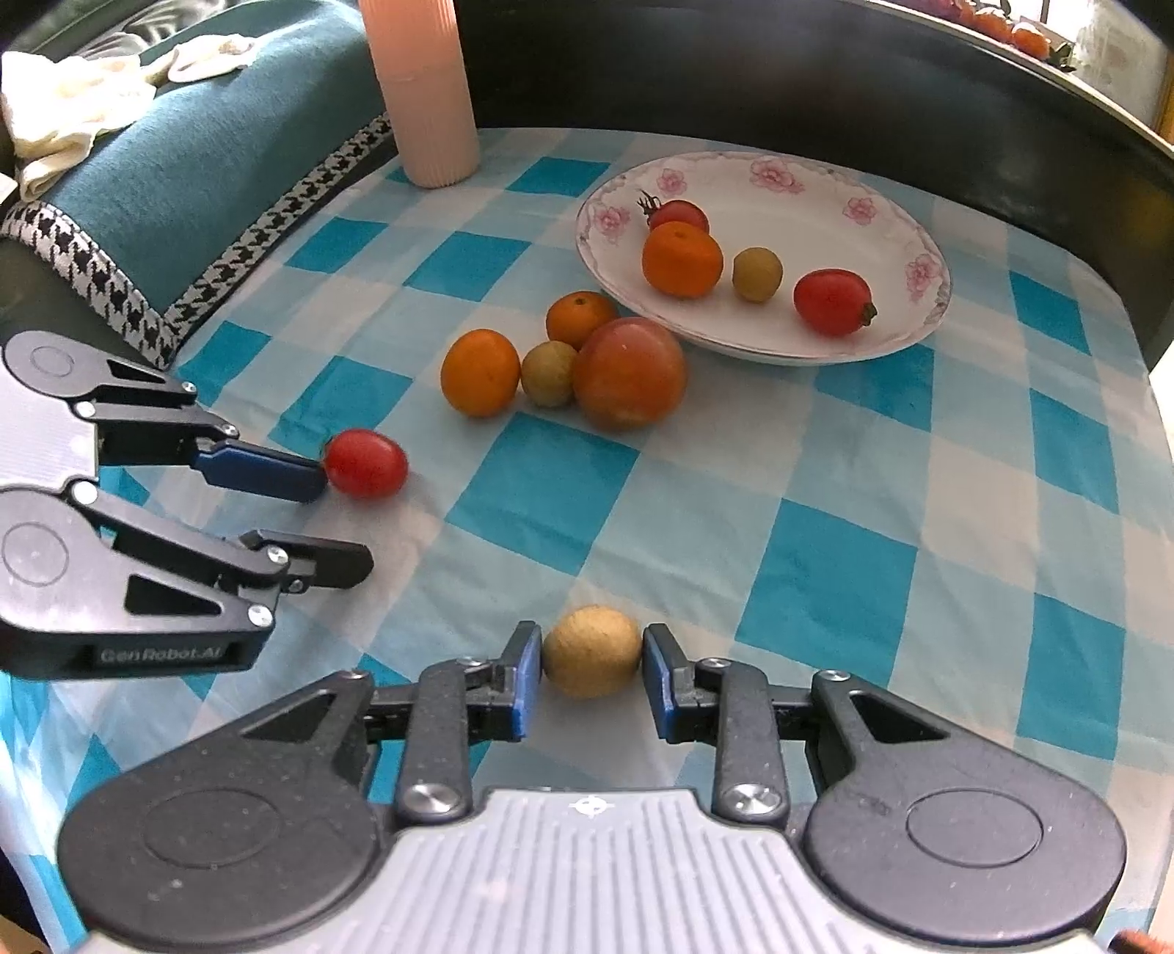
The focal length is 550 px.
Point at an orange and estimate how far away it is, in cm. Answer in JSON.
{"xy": [483, 369], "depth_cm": 20.2}
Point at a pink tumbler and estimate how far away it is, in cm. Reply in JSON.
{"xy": [438, 107], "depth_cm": 27.7}
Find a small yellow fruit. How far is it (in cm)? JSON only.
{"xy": [756, 266], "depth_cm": 21.9}
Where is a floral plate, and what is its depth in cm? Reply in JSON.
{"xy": [813, 213], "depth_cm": 26.1}
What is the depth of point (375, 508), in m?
0.205
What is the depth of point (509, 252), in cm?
28.1
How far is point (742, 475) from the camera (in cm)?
19.8
